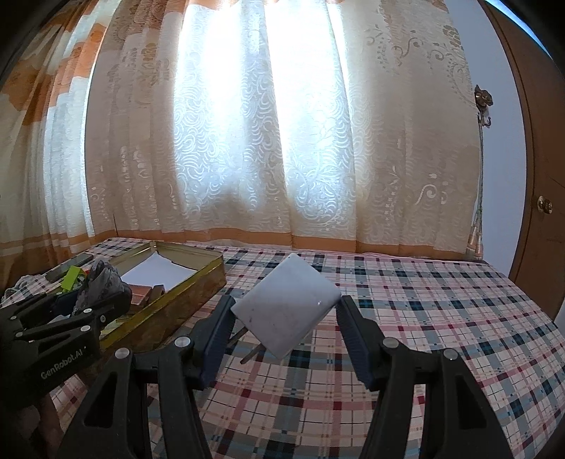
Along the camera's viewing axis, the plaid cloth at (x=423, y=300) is 11.2 in out.
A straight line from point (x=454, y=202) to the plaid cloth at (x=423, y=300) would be 10.4 in long.
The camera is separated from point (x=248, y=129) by 16.0 in.
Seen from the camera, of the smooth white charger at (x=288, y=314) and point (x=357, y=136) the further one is point (x=357, y=136).
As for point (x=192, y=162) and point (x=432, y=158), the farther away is point (x=192, y=162).
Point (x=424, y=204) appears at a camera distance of 15.5 in.
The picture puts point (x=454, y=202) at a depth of 14.8 in.
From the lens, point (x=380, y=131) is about 14.4 in away.
